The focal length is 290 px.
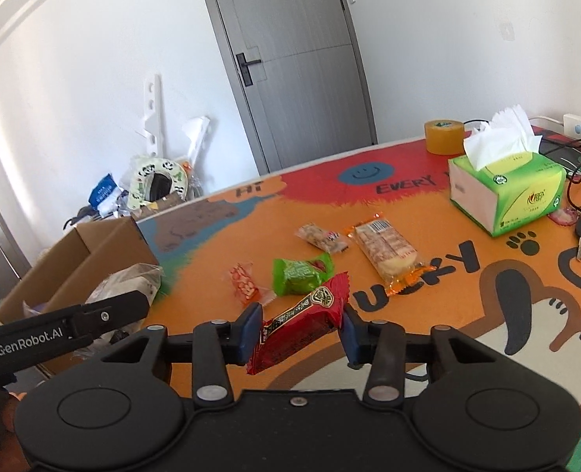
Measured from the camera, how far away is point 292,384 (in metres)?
0.199

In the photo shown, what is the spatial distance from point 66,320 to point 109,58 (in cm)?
214.9

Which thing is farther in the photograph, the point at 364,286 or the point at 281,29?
the point at 281,29

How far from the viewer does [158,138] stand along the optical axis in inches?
67.09

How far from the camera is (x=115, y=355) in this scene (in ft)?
0.233

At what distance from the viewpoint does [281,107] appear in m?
1.799

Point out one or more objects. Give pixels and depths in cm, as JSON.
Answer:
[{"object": "red snack bar", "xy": [298, 320], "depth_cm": 12.2}]

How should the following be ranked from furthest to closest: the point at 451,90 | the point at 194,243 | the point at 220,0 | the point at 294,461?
the point at 220,0 → the point at 451,90 → the point at 194,243 → the point at 294,461

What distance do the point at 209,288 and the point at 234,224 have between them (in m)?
0.142

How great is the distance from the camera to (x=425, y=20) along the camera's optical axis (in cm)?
82.7

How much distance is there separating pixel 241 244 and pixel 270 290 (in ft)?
0.401

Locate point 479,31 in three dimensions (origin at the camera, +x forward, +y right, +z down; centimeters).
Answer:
(59.0, 57.3, -63.4)

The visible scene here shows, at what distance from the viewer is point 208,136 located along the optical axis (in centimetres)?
182.7

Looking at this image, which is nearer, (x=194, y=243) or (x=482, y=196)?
(x=482, y=196)

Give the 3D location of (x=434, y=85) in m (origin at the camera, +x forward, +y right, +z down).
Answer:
(0.998, 0.593, -0.629)

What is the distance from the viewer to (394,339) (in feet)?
0.271

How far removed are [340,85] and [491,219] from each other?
1.805 m

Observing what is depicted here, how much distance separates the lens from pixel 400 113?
1432 mm
